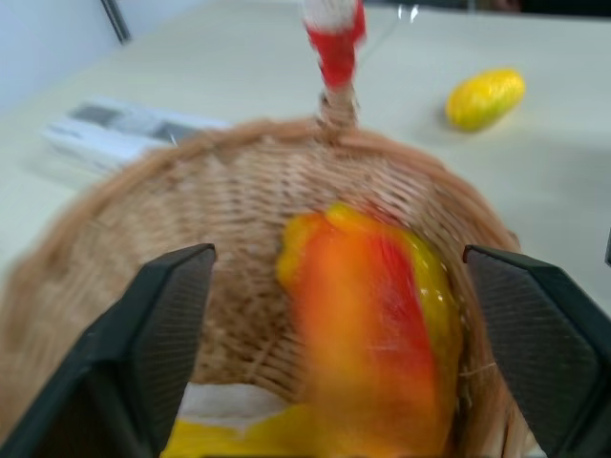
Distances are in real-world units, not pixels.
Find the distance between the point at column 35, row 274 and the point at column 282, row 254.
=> Approx. 11.6 centimetres.
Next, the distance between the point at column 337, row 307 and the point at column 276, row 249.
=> Approx. 8.3 centimetres.
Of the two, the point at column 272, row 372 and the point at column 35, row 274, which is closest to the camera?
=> The point at column 35, row 274.
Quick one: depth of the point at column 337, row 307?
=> Approx. 16.3 centimetres.
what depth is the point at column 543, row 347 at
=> Approx. 6.9 centimetres.
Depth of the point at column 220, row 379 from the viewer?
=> Approx. 21.1 centimetres.
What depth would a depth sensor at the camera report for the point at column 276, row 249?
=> Approx. 23.7 centimetres.
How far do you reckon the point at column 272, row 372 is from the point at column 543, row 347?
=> Approx. 16.6 centimetres.
